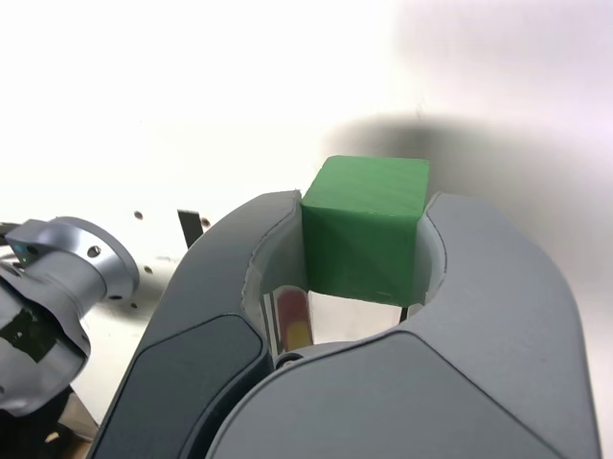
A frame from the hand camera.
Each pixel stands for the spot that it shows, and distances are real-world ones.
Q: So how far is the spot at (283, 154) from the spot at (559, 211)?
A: approximately 181 mm
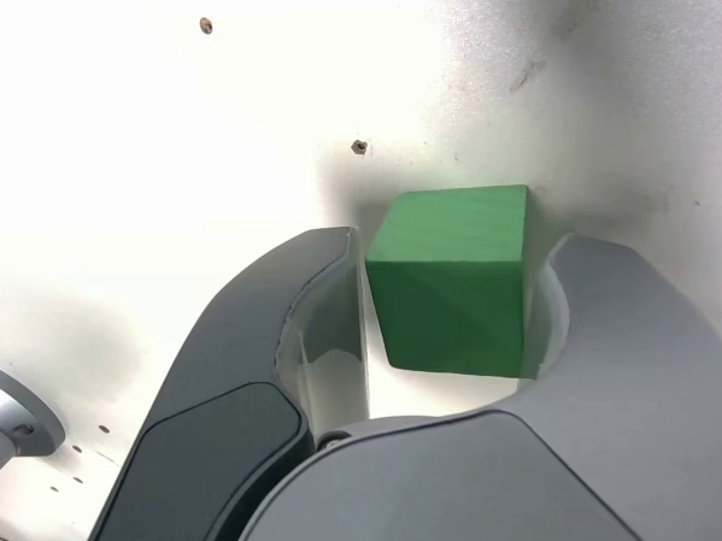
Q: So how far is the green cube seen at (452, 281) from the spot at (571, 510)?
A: approximately 68 mm
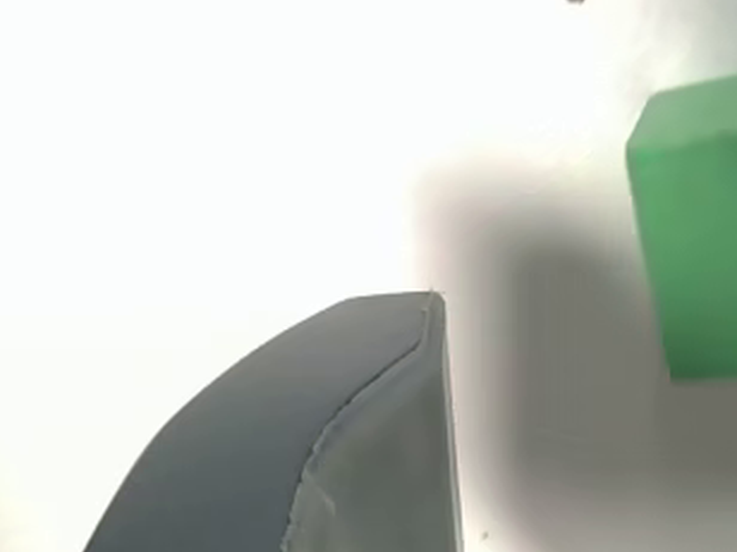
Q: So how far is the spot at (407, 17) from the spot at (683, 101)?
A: approximately 56 mm
